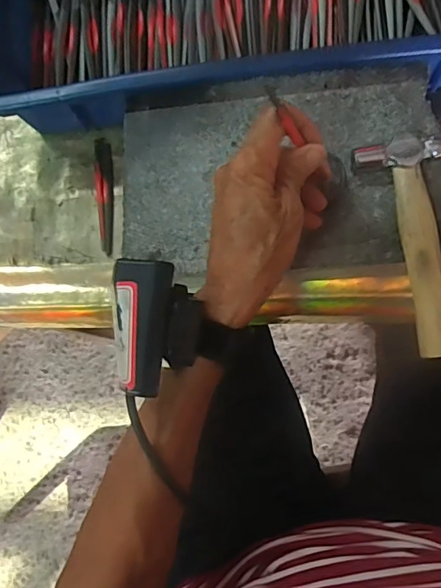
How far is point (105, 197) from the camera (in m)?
0.42
